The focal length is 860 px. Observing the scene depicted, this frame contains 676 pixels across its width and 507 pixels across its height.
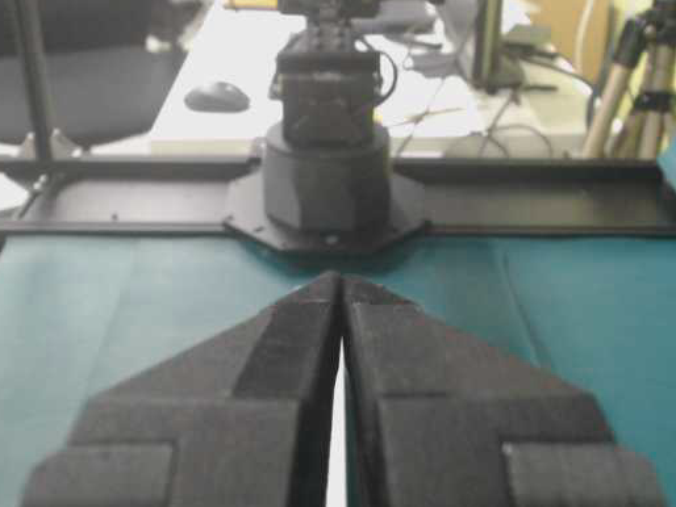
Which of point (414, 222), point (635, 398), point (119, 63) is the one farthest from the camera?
point (119, 63)

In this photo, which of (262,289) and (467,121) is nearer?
(262,289)

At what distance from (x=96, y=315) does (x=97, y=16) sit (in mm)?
1471

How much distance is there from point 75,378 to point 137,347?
0.051 m

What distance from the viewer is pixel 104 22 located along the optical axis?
1.970 metres

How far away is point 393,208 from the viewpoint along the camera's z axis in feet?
2.545

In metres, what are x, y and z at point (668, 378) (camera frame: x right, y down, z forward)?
(0.230, 0.087, 0.595)

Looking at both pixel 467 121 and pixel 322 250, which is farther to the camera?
pixel 467 121

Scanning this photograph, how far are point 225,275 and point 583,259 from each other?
308mm

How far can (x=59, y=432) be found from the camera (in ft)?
1.792

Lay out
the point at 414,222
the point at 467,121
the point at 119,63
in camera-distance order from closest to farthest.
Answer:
the point at 414,222
the point at 467,121
the point at 119,63

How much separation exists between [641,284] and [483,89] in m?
0.683

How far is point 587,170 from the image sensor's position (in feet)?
2.921

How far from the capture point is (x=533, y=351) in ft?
2.042

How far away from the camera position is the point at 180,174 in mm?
888

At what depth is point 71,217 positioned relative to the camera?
31.88 inches

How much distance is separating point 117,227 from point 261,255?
14.0 cm

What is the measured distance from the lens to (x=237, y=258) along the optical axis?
73.8 cm

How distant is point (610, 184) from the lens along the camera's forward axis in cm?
88.4

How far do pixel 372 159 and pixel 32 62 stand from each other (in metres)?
0.379

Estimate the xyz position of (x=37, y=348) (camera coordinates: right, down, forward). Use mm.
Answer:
(-219, 70, 623)

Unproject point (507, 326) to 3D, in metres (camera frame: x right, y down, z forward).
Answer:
(0.129, 0.056, 0.651)
